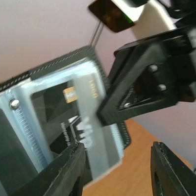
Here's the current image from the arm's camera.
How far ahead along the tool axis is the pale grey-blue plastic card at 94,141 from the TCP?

about 0.047 m

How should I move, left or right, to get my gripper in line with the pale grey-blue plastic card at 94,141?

left

